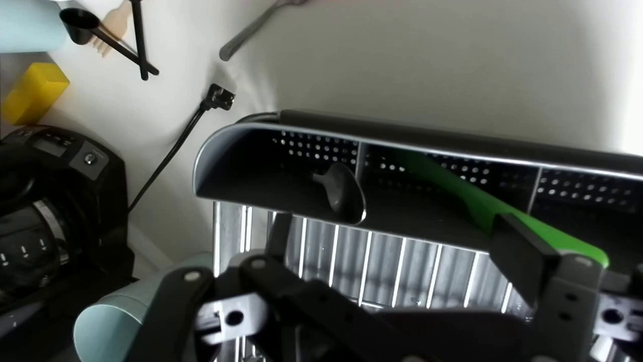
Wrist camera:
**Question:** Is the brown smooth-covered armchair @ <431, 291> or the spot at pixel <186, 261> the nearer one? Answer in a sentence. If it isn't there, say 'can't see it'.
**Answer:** can't see it

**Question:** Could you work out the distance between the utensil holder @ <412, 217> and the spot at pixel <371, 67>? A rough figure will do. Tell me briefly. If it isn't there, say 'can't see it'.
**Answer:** Roughly 0.16 metres.

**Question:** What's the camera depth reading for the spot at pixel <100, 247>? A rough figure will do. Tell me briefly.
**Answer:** Depth: 0.42 metres.

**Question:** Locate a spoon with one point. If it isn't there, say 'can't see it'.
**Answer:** <345, 196>

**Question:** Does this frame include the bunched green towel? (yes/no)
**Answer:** no

